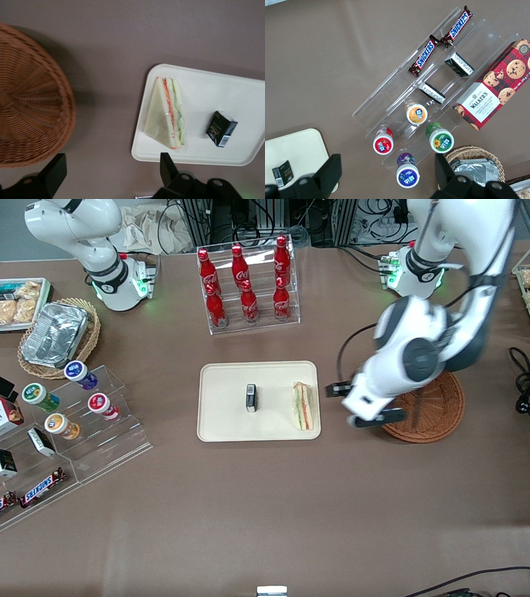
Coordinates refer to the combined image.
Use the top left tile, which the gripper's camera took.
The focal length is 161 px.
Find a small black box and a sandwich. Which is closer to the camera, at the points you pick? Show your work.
Small black box: at (221, 128), depth ≈ 38.1 cm
Sandwich: at (168, 113), depth ≈ 32.0 cm
Compare the depths: 32.0 < 38.1
Closer: sandwich
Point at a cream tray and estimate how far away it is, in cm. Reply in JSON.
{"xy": [244, 94], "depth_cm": 39.8}
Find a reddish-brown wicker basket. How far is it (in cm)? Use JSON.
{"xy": [29, 100], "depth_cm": 33.0}
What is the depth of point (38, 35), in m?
0.296
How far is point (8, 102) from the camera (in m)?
0.327
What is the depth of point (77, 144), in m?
0.406
